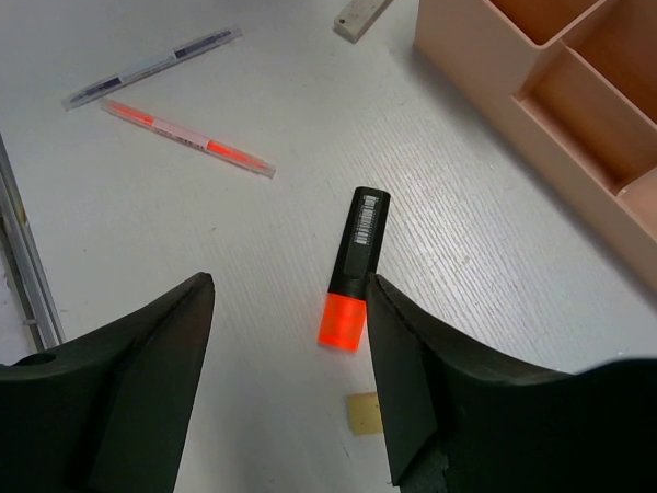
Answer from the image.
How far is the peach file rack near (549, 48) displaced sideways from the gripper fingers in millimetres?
right 124 millimeters
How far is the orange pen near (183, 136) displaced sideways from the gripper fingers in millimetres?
left 86 millimeters
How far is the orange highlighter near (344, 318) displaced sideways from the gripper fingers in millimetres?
right 29 millimeters
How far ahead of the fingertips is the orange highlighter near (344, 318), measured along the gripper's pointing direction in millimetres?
48 millimeters
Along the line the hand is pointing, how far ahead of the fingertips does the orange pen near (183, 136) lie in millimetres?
176 millimeters
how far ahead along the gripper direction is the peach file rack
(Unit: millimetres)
122 millimeters
